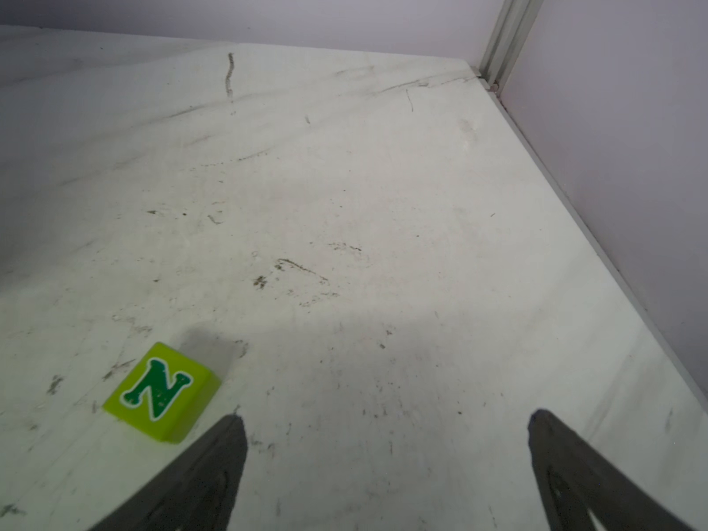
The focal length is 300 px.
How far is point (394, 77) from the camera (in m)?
0.339
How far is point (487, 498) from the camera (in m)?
0.142
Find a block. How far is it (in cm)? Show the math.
Position in the image: (165, 391)
Opposite edges: (130, 371), (197, 418)
Span in the image = sqrt((197 - 130)**2 + (418 - 371)**2) = 82 px
Real span ~ 3.3 cm
Depth = focal length * real span / span in the image = 300 * 3.3 / 82 = 12.1 cm
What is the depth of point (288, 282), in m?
0.182
